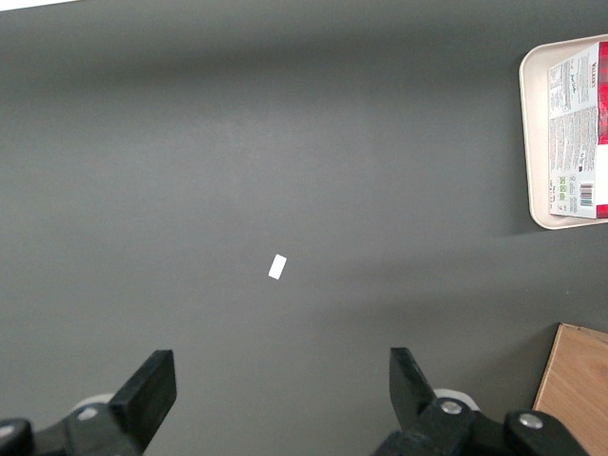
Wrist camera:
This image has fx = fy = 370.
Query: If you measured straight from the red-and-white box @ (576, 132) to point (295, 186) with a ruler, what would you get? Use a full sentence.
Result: The red-and-white box @ (576, 132) and point (295, 186) are 38.3 cm apart.
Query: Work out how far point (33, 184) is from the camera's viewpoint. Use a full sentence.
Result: Point (33, 184) is at a depth of 57.5 cm.
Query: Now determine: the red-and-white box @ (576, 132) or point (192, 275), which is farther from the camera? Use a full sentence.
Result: Checking the red-and-white box @ (576, 132) against point (192, 275), the farther from the camera turns out to be point (192, 275).
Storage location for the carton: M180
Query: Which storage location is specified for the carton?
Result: The specified storage location for the carton is M180.
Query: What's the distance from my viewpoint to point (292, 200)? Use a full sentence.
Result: Point (292, 200) lies at roughly 56.7 cm from the camera.
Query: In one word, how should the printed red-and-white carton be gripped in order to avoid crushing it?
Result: Gently.
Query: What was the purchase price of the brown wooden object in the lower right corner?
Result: The price of the wooden object cannot be determined from the photo.
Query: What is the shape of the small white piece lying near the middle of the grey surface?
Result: The small white piece is rectangular.
